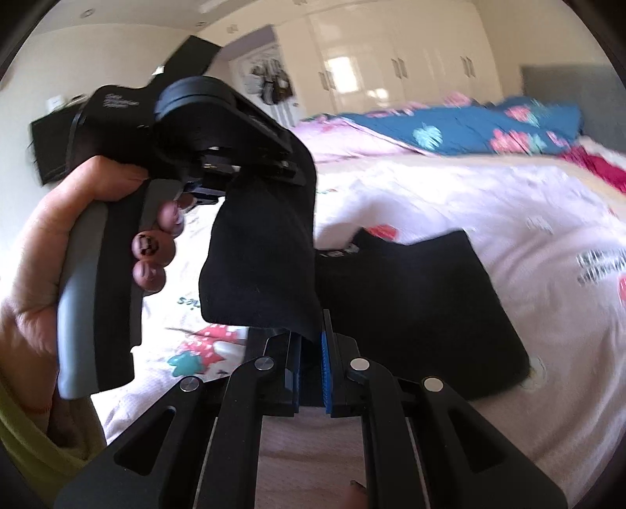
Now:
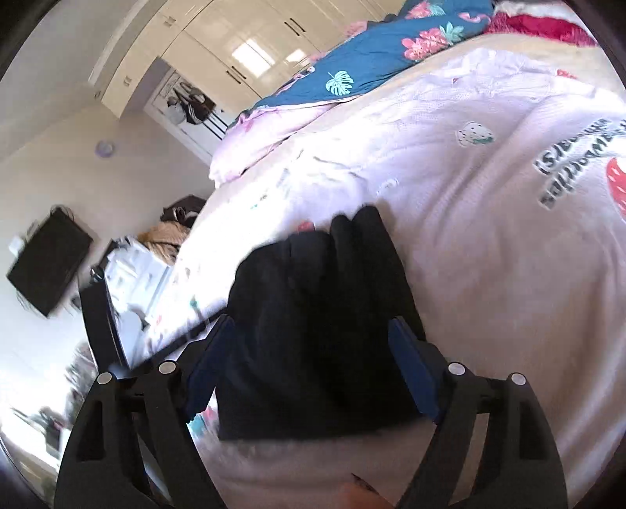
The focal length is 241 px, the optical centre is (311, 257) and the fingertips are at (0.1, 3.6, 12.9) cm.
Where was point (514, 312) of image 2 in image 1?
[557, 334]
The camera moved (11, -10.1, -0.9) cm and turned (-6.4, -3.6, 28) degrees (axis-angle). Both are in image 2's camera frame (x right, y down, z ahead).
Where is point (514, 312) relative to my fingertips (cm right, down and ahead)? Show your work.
Match in image 1: (557, 334)
Lens distortion: too large to triangulate
Depth by eye: about 12.0 cm
Right of the camera: about 14.2 cm
Down from the camera: about 3.9 cm
From the fingertips = (right, down, depth) - fingertips = (14.2, 3.9, 12.0) - (0.1, 3.6, 12.9) = (14.1, 0.3, -0.9) cm
Between the fingers? no
